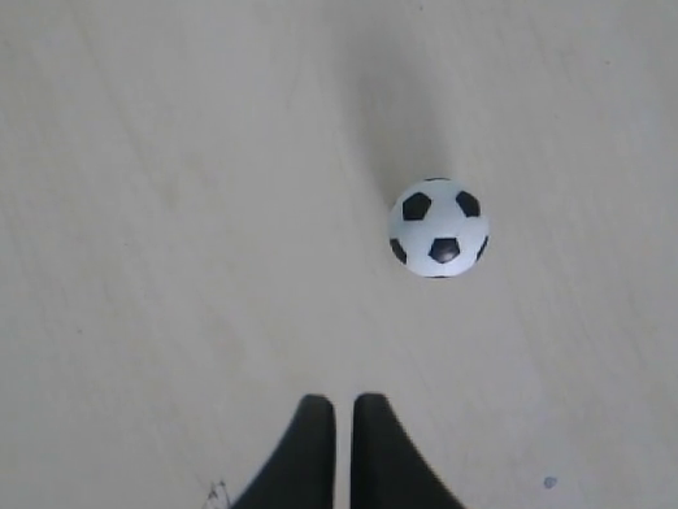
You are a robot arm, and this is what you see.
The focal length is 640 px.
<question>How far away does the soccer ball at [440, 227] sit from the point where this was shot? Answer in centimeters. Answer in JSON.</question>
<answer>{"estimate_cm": 21.0}</answer>
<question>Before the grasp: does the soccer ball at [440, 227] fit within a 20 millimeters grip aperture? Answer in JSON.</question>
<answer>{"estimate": false}</answer>
